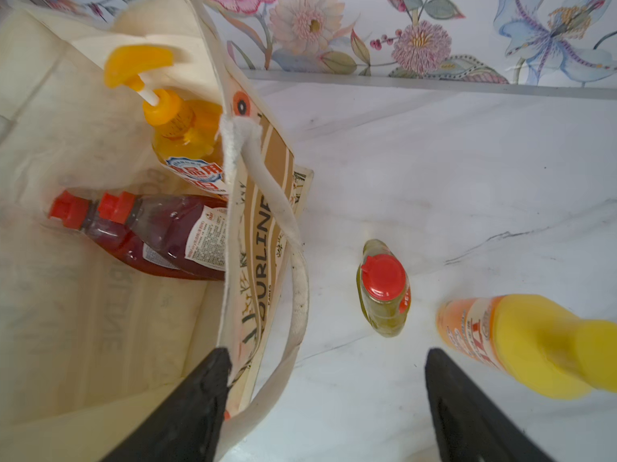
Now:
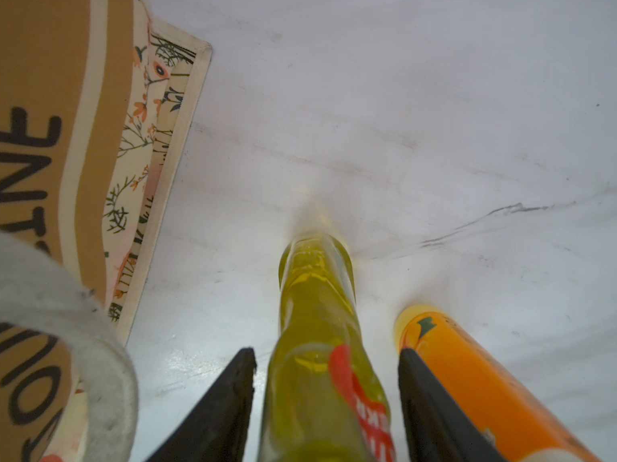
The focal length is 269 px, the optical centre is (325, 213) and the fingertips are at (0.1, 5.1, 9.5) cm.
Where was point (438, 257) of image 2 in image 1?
[458, 271]
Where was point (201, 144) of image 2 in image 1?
[308, 218]
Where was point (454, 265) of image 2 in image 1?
[470, 275]
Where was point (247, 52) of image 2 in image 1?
[331, 171]
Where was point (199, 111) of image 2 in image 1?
[307, 202]
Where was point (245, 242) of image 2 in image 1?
[333, 269]
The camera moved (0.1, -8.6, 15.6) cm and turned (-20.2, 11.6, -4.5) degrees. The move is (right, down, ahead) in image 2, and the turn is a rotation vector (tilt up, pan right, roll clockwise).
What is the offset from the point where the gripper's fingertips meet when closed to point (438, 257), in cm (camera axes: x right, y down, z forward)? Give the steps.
Match in image 1: (458, 271)
Lens distortion: small
Corrected for the turn = (458, 271) rotated by (20.2, -11.6, 4.5) degrees = (393, 181)
Disparity in y = 181 - 257 = -76 px
Pixels from centre = 181 - 213 = -32 px
Depth = (focal length × move down - pixels from centre × move ahead) / disparity = (269 × (-8.6) - (-32) × 15.6) / (-76) = (-2313.4 - (-499.2)) / (-76) = -1814.2 / (-76) = 23.9 cm
Right of the camera ≈ 10.0 cm
Down from the camera ≈ 3.7 cm
From the fingertips = (right, down, depth) - fingertips = (10.0, 3.7, 23.9) - (0.1, 5.1, 9.5) = (9.9, -1.4, 14.4) cm
Between the fingers? no
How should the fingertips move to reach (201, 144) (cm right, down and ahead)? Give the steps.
Match in image 1: (308, 218)
Lens distortion: small
Corrected for the turn = (308, 218) rotated by (20.2, -11.6, 4.5) degrees = (252, 114)
Disparity in x = 252 - 201 = 51 px
Pixels from centre = 252 - 325 = -73 px
Depth = (focal length × move right - pixels from centre × move ahead) / disparity = (269 × 0.1 - (-73) × 15.6) / 51 = (26.9 - (-1138.8)) / 51 = 1165.7 / 51 = 22.9 cm
Right of the camera ≈ -10.6 cm
Down from the camera ≈ -5.5 cm
From the fingertips = (right, down, depth) - fingertips = (-10.6, -5.5, 22.9) - (0.1, 5.1, 9.5) = (-10.7, -10.6, 13.4) cm
Between the fingers? no
